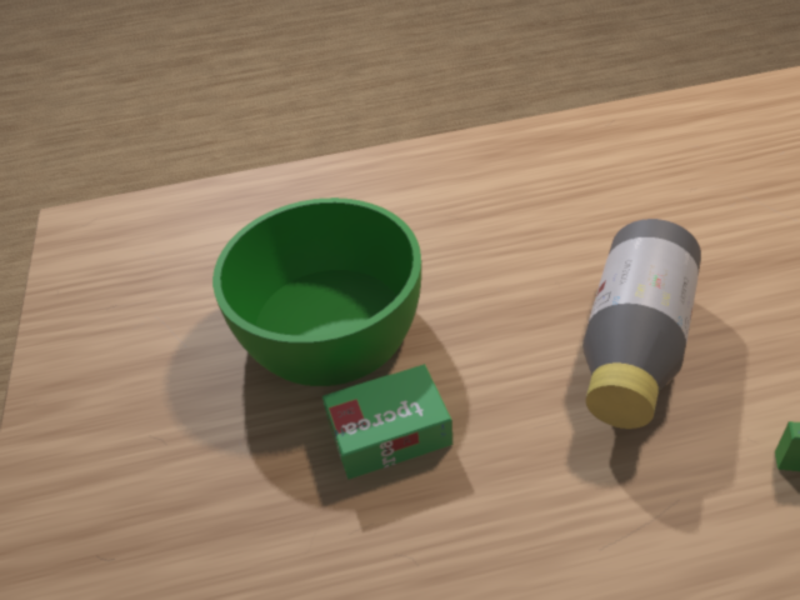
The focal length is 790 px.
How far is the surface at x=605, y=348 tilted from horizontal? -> 48°
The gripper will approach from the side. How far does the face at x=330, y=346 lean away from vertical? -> 2°
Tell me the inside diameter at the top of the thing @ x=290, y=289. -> 0.098 meters
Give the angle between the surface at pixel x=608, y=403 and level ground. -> 90°
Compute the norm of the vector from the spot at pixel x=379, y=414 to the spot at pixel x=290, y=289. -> 0.117 meters
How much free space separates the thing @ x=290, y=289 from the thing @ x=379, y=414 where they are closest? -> 0.011 meters
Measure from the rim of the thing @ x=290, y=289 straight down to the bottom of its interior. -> 0.043 meters
